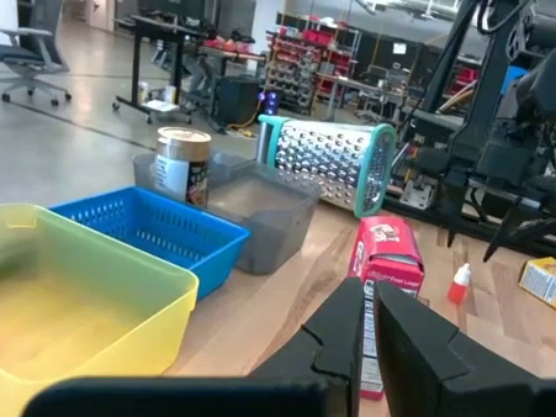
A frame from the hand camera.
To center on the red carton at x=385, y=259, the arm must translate right.
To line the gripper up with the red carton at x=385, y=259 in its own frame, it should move 3cm to the right and 6cm down.
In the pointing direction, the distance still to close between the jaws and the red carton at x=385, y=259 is 16cm.
